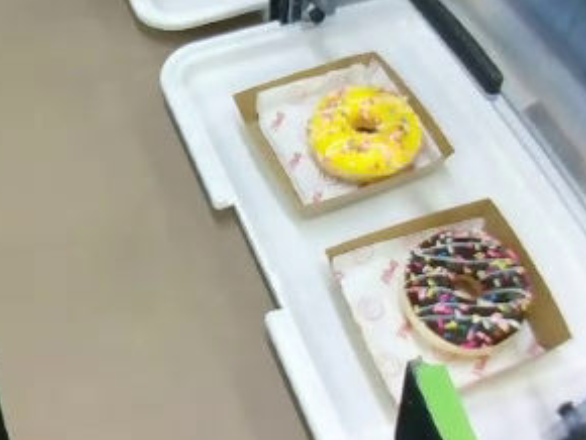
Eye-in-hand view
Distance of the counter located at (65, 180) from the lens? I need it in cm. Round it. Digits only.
59
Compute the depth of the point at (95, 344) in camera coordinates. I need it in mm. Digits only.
511
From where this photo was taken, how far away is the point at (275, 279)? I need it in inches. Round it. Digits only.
21
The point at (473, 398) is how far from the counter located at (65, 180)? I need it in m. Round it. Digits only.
0.37
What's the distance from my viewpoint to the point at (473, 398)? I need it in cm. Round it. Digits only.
50
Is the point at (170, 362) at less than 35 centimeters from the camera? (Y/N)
N
